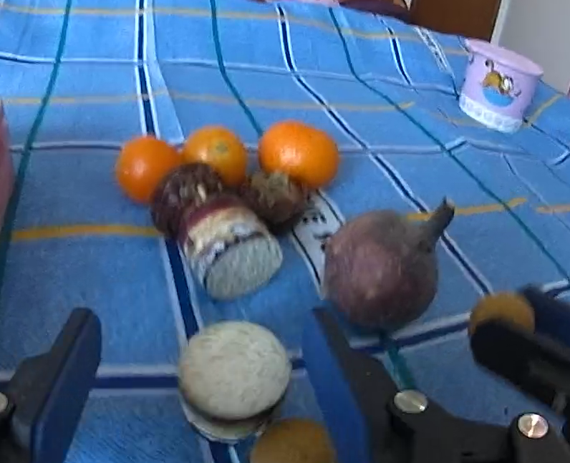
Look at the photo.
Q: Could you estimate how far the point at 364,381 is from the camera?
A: I'd say 8.5 centimeters.
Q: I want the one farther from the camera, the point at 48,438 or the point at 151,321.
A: the point at 151,321
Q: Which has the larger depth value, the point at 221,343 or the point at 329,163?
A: The point at 329,163, it's more distant.
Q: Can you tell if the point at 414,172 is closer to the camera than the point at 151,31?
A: yes
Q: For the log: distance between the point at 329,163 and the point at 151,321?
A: Looks like 13.4 centimeters.
